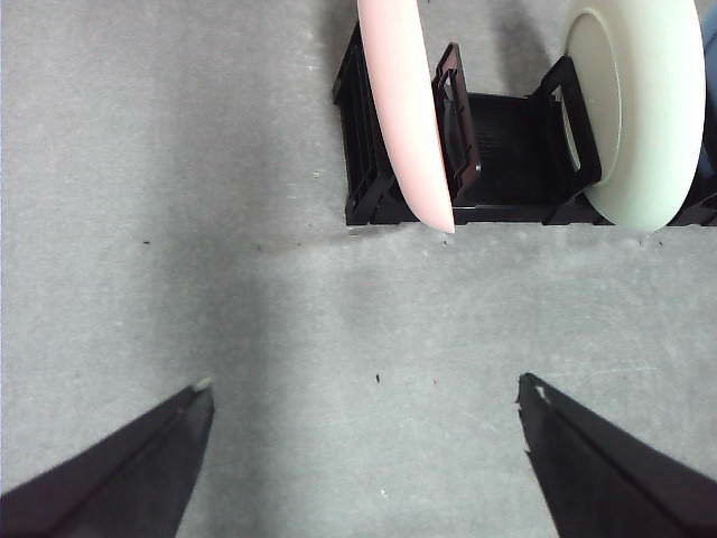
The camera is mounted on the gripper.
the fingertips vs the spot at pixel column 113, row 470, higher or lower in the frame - Higher.
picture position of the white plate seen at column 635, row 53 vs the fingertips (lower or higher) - Higher.
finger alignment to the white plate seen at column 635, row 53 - 151 millimeters to the right, 85 millimeters up.
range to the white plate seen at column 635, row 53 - 288 millimeters.
